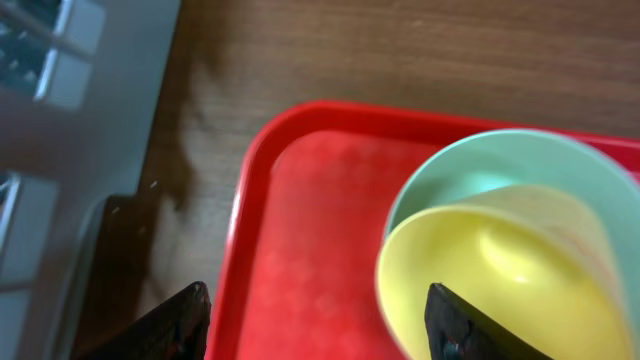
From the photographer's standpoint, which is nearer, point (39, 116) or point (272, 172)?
point (39, 116)

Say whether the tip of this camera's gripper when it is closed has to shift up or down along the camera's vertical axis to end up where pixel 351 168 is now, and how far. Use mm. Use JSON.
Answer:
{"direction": "up", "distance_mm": 41}

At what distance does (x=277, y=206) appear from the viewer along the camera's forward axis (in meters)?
0.200

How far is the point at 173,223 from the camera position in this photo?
0.207 m

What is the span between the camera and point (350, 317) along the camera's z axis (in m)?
0.187

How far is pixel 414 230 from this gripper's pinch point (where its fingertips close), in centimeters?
5.4

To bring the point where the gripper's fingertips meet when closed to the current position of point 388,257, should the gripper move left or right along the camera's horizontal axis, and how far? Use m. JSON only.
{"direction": "right", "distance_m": 0.029}

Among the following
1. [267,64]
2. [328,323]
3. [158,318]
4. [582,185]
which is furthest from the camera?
[267,64]

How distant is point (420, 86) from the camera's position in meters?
0.206

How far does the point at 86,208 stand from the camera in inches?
7.01

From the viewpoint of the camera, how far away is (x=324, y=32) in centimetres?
21.8

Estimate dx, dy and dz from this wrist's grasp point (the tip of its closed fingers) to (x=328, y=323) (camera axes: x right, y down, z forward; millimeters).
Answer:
(7, 49, 92)

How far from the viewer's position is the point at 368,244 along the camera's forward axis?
19.2 cm

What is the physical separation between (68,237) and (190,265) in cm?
6.6

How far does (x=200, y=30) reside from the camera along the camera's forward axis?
0.745ft

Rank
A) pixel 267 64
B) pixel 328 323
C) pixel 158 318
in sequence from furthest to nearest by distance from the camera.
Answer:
pixel 267 64 > pixel 328 323 > pixel 158 318

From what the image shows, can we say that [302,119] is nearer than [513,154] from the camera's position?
No

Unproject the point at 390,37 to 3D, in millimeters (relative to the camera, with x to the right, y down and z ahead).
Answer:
(49, -93, 213)

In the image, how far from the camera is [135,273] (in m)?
0.204

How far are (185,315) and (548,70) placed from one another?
237 millimetres

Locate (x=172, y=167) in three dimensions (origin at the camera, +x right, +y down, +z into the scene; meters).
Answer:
(-0.095, -0.008, 0.213)

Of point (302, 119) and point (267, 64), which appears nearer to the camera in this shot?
point (302, 119)

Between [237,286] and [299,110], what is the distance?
11.0 centimetres

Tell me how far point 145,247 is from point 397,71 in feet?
0.647

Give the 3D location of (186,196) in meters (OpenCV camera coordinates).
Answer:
(-0.084, 0.011, 0.209)

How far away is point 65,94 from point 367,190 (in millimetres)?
167

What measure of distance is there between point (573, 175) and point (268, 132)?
0.507ft
